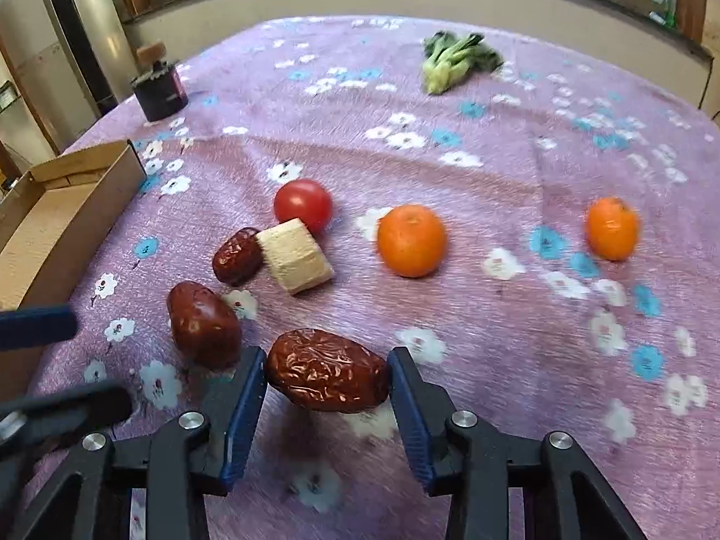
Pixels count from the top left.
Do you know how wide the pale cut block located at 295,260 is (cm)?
~2.2 centimetres

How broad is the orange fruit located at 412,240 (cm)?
~3.0 centimetres

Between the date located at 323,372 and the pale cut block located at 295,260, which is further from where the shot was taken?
the pale cut block

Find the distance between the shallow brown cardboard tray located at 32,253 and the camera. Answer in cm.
~21.4 centimetres

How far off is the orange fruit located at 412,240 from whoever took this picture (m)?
~0.136 metres

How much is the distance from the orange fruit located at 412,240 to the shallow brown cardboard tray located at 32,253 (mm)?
~300 millimetres

